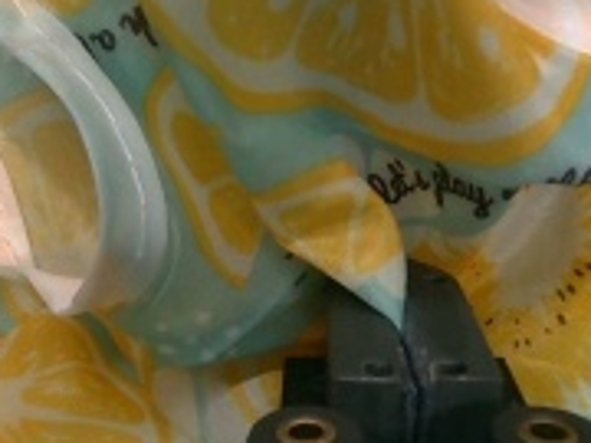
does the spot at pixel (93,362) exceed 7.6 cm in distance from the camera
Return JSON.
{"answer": true}
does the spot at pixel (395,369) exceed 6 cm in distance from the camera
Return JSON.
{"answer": true}
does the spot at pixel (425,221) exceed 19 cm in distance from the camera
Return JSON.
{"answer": false}
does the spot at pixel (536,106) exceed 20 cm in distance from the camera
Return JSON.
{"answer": false}
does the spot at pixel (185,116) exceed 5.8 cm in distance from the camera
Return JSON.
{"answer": true}
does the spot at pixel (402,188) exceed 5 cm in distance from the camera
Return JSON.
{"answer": true}
